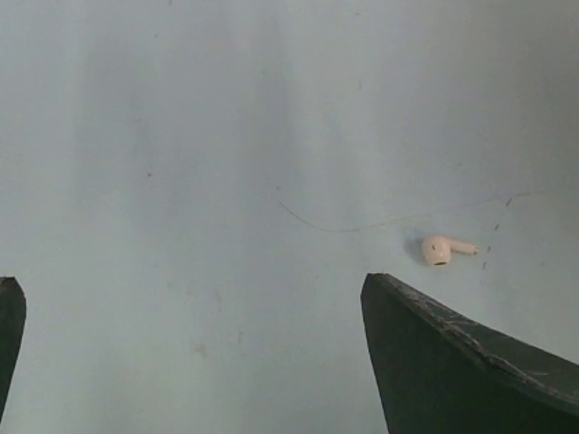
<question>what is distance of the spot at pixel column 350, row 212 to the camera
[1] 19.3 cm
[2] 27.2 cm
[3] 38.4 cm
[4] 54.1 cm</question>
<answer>[3]</answer>
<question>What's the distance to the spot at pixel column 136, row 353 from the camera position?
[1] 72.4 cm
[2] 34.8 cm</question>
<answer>[2]</answer>
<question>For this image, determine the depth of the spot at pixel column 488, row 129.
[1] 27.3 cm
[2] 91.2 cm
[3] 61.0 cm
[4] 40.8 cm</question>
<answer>[4]</answer>
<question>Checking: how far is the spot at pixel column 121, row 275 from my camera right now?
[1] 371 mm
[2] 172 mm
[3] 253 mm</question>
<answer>[1]</answer>
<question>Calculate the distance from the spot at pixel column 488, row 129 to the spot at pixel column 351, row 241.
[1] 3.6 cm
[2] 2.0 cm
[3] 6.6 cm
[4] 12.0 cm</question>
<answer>[4]</answer>
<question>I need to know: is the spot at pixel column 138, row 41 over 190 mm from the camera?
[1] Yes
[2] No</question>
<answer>[1]</answer>
